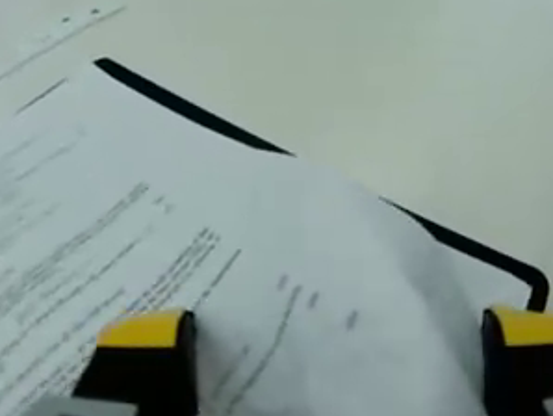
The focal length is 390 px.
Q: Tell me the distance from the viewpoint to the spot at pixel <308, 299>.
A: 13.4 centimeters
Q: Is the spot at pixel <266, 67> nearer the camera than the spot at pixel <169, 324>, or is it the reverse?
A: the spot at pixel <169, 324>
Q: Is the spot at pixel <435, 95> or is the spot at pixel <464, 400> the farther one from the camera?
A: the spot at pixel <435, 95>
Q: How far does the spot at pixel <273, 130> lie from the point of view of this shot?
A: 20.4 centimeters
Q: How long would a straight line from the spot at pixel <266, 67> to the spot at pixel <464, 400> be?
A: 21.8 centimeters
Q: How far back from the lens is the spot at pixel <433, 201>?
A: 16.7 centimeters
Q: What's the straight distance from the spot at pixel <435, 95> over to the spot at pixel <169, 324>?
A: 19.6 centimeters
